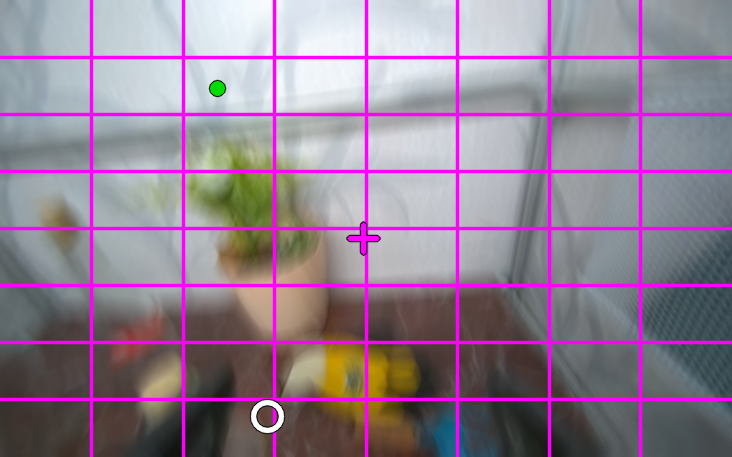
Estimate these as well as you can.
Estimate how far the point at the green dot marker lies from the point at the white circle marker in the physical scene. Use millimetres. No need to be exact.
about 528 mm
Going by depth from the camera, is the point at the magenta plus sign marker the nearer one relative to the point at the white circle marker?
no
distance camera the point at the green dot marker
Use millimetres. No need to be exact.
about 470 mm
